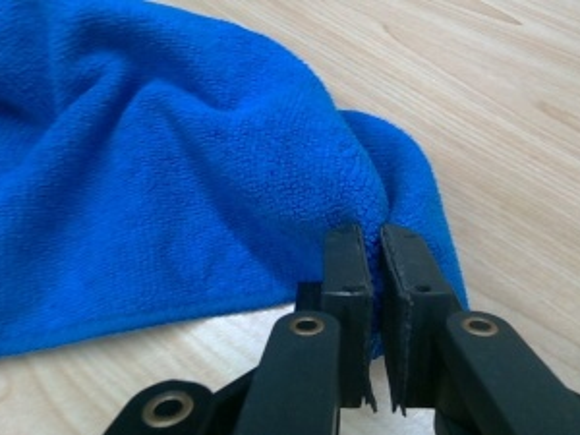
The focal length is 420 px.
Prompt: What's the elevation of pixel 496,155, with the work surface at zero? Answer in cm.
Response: 0 cm.

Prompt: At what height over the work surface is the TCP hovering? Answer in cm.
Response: 4 cm.

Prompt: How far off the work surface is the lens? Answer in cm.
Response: 14 cm.

